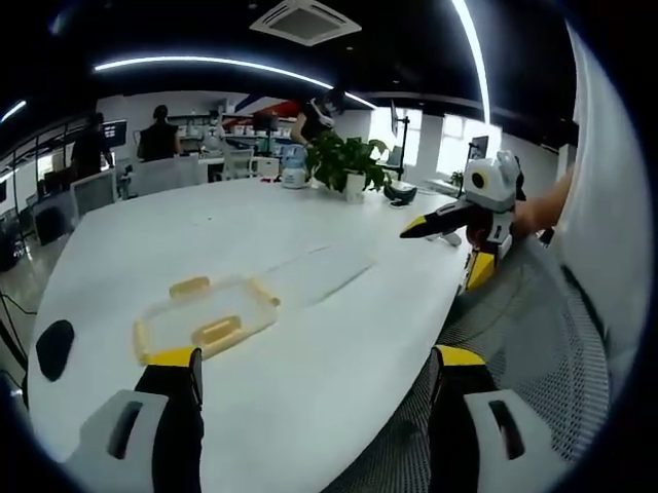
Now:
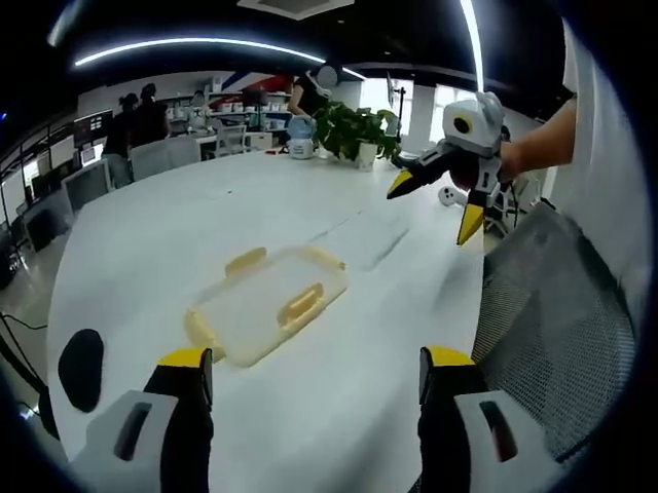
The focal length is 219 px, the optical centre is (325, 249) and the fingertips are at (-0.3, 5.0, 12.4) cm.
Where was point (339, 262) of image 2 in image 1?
[273, 298]
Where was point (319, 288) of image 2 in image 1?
[235, 320]
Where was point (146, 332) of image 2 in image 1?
[106, 331]
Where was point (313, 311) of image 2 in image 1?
[229, 339]
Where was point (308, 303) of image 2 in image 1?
[222, 332]
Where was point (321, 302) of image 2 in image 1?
[240, 333]
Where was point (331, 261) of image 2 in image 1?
[265, 296]
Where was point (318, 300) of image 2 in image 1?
[234, 331]
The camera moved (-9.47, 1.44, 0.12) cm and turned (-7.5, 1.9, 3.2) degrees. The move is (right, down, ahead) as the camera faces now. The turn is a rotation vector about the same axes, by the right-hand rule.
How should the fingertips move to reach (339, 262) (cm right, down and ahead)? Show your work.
In image 1: (273, 298)
Lens distortion: small
Without the rotation = (273, 298) rotated by (7.5, -1.9, -3.2) degrees = (268, 272)
Parallax in x = 268 - 339 = -71 px
Pixels from centre = 268 - 325 = -57 px
Depth = (focal length * move right - pixels from centre * move ahead) / parallax = (219 * (-9.47) - (-57) * 0.12) / (-71) = (-2073.93 - (-6.84)) / (-71) = -2067.09 / (-71) = 29.1 cm
Right of the camera = (x - centre x) * depth / focal length = (339 - 325) * 29.1 / 219 = 1.9 cm
Down from the camera = (y - centre y) * depth / focal length = (262 - 249) * 29.1 / 219 = 1.7 cm
Offset = (right, down, depth) - fingertips = (1.9, 1.7, 29.1) - (-0.3, 5.0, 12.4) = (2.2, -3.3, 16.7) cm
Between the fingers? no
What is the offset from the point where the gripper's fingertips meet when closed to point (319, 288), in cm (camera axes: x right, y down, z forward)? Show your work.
In image 1: (235, 320)
Lens distortion: too large to triangulate
Depth ≈ 22.1 cm
Right of the camera = (x - centre x) * depth / focal length = (319 - 325) * 22.1 / 219 = -0.6 cm
Down from the camera = (y - centre y) * depth / focal length = (288 - 249) * 22.1 / 219 = 3.9 cm
Offset = (right, down, depth) - fingertips = (-0.6, 3.9, 22.1) - (-0.3, 5.0, 12.4) = (-0.3, -1.1, 9.7) cm
Between the fingers? no
